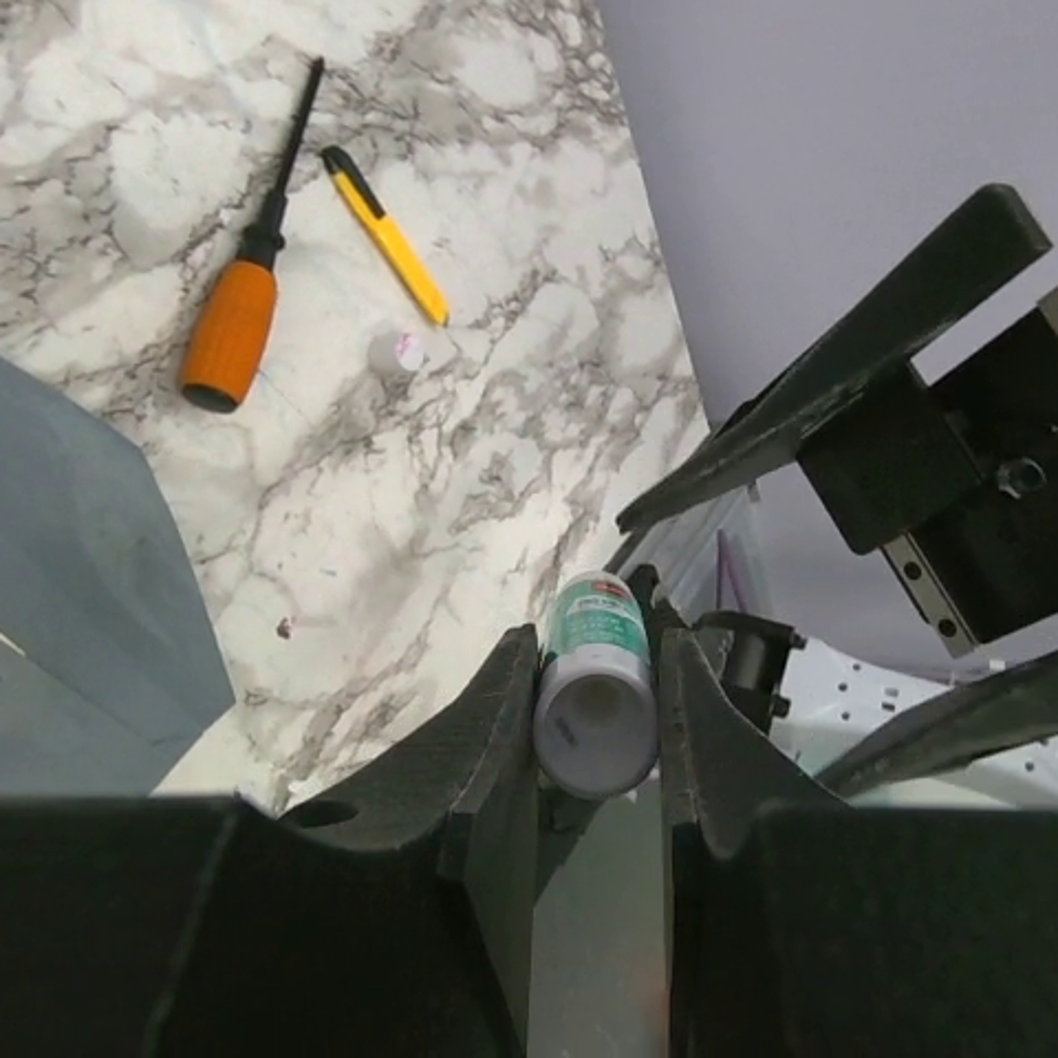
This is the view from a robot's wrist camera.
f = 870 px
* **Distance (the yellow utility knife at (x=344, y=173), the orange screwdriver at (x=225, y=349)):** 0.127 m
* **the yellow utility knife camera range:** 0.423 m
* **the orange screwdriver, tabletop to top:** 0.027 m
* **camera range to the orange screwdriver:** 0.352 m
